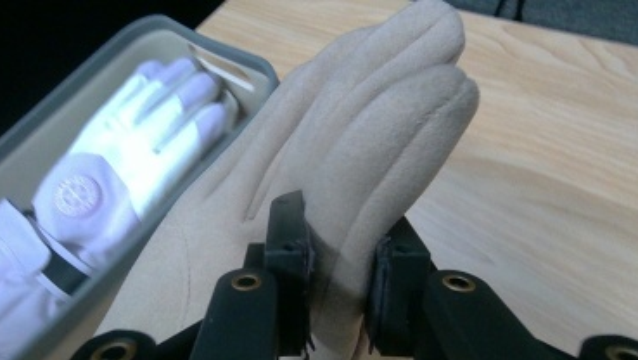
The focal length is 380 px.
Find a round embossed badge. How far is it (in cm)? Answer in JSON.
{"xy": [78, 189], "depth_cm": 25.9}
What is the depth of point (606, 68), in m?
0.261
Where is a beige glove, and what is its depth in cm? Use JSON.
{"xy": [348, 139], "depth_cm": 8.4}
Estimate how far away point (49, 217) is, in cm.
25.6
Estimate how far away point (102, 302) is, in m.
0.210
